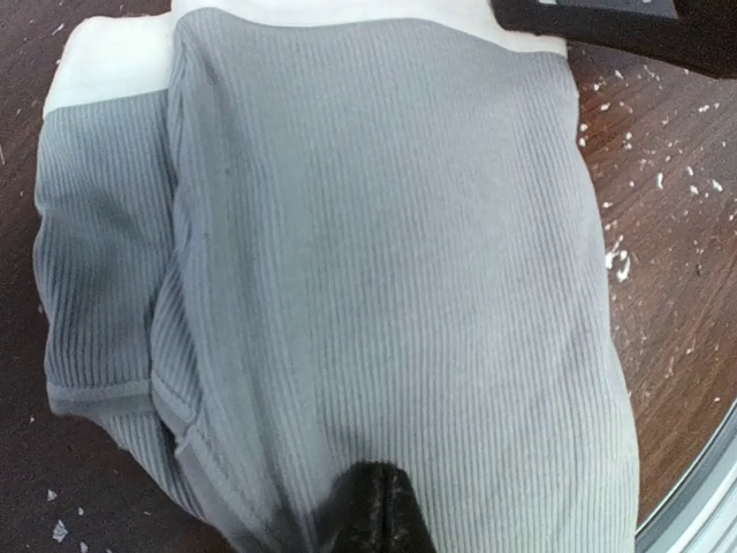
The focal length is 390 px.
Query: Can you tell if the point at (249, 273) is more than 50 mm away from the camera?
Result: Yep
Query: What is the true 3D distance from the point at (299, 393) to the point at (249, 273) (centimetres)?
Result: About 3.1 cm, straight-line.
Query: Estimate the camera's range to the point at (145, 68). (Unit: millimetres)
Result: Around 87 mm.
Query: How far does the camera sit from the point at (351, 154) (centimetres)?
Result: Depth: 9.7 cm.
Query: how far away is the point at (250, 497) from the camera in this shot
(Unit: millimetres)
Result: That's 83 mm.
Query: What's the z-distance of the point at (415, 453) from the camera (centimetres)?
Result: It's 9.3 cm away.
